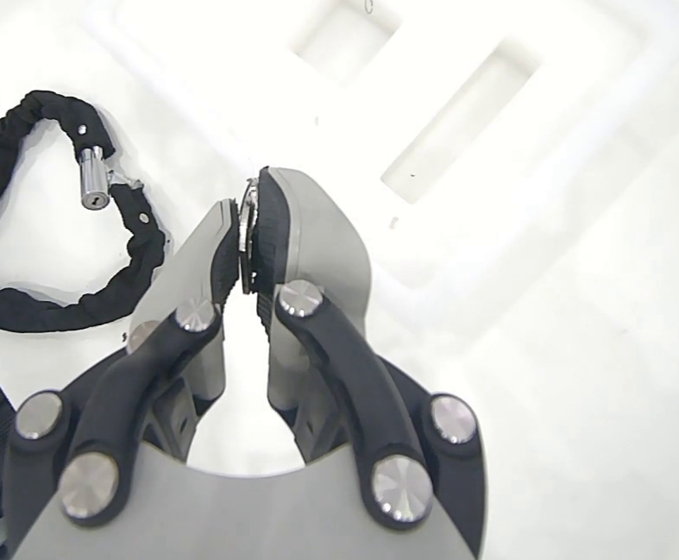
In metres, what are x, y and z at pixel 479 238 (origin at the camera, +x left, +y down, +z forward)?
(-0.068, -0.021, 0.218)

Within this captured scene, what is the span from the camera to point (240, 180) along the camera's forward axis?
0.271m

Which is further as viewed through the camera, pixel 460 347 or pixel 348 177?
pixel 460 347

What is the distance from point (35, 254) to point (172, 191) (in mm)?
137

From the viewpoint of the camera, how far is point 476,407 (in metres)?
0.270

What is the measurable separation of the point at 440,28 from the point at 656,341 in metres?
0.207

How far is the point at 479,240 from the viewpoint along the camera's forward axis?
217 mm

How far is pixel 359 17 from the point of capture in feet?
0.724

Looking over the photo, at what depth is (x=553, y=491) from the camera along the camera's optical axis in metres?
0.270

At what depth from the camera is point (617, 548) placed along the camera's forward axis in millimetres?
270

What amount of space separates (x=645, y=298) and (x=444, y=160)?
0.134m

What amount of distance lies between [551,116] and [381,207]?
0.096 metres

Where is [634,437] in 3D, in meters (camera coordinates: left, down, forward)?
(-0.160, 0.085, 0.261)

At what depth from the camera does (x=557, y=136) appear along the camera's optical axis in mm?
210

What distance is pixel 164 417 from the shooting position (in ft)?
0.248

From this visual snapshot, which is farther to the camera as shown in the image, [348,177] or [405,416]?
[348,177]

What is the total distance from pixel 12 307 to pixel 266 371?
0.206m

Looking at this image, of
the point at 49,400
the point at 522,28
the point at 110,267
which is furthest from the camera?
the point at 110,267

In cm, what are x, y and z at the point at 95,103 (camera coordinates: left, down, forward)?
(19.1, -13.5, 27.6)

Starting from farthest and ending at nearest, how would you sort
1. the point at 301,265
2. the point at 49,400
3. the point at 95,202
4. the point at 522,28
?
1. the point at 95,202
2. the point at 522,28
3. the point at 301,265
4. the point at 49,400

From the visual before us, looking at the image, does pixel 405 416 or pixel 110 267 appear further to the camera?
pixel 110 267

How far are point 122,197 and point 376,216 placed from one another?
0.567 feet

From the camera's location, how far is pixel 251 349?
0.284m
